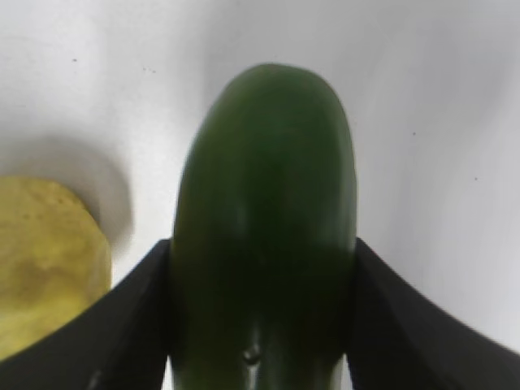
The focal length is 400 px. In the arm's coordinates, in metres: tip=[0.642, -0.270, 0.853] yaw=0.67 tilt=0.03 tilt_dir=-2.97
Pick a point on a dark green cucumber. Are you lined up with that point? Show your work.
Dark green cucumber: pixel (268, 188)
Where the gripper would land: (257, 263)
Gap right in the picture ≈ 0.002 m
Gap up in the picture ≈ 0.035 m
Picture right, in the arm's axes = (cos(yaw), sin(yaw)) = (cos(0.67), sin(0.67)) = (0.784, 0.621)
Picture up, in the arm's axes = (-sin(yaw), cos(yaw)) = (-0.621, 0.784)
Move = gap right · picture right + gap up · picture up = 0.002 · (0.784, 0.621) + 0.035 · (-0.621, 0.784) = (-0.020, 0.029) m
Target = tip + move = (0.642, -0.270) + (-0.020, 0.029) = (0.622, -0.241) m
Distance to move = √((-0.020)² + 0.029²) = 0.035 m
Lined up (within 0.02 m)? 0.035 ≥ 0.02, so no
